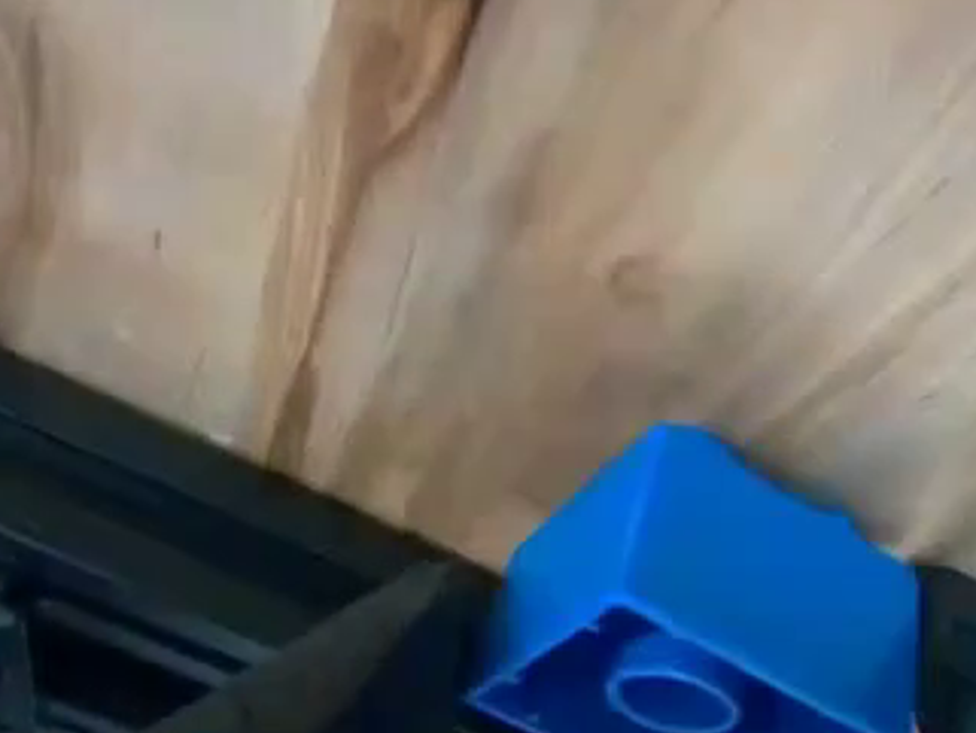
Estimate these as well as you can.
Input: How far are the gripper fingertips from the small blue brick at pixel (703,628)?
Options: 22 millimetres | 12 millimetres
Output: 22 millimetres
